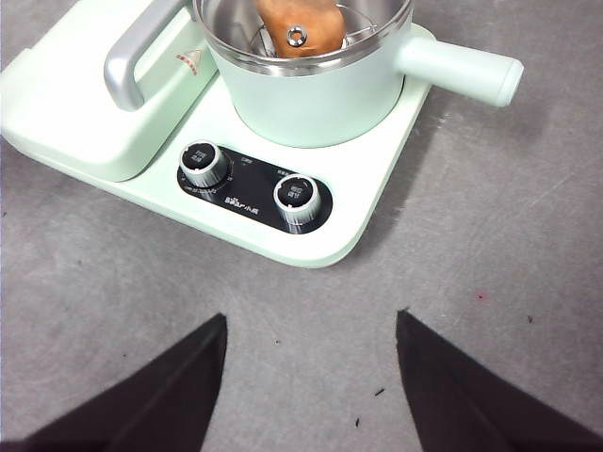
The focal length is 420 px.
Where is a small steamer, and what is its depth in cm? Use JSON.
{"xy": [320, 94], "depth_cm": 29.4}
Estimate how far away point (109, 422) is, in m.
0.071
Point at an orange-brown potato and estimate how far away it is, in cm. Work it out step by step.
Pixel: (297, 23)
Edges: (267, 29), (346, 29)
Apparent span = 346 - 267 = 79 px
Actual span ≈ 5.9 cm
Distance from the camera = focal length * actual span / apparent span = 420 * 5.9 / 79 = 31.4 cm
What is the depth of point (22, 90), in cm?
37.6
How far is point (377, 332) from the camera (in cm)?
33.0
